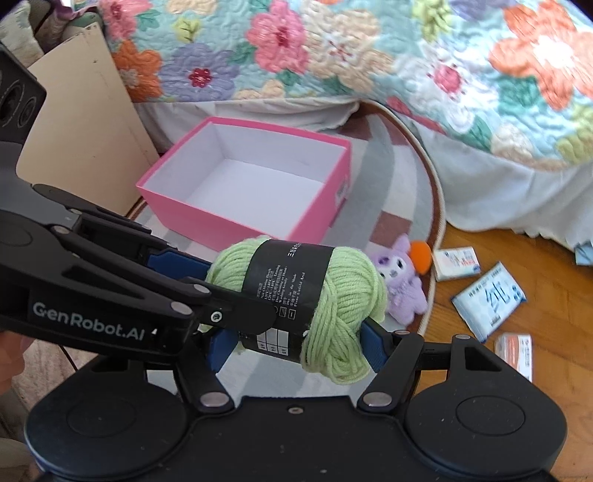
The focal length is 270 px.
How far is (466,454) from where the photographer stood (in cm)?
3.3

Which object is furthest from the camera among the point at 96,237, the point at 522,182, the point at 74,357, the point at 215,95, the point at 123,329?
the point at 215,95

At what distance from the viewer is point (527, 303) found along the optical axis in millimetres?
334

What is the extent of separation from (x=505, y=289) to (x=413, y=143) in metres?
0.271

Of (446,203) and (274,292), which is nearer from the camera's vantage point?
(274,292)

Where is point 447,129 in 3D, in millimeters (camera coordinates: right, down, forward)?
(214, -180, 317)

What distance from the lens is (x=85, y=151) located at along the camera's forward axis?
365mm

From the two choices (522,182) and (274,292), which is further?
(522,182)

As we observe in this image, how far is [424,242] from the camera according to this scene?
0.369 m

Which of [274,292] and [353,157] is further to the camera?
[353,157]

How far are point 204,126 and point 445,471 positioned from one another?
556 mm

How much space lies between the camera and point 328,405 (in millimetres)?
55

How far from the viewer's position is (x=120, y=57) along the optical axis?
1.210 feet

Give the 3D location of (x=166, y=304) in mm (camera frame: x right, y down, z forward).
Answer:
(-38, 14, 75)

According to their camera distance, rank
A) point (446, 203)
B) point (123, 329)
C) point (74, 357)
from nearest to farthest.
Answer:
point (123, 329)
point (74, 357)
point (446, 203)

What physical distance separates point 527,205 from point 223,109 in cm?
58.0

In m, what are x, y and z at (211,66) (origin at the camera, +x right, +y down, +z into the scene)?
(-0.164, -0.374, 0.427)

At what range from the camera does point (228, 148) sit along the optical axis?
0.523 m

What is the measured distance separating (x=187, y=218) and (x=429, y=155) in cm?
37.9

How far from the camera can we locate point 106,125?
1.258 ft

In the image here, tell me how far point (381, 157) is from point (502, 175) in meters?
0.228

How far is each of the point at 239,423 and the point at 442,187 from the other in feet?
1.490

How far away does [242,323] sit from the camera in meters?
0.116
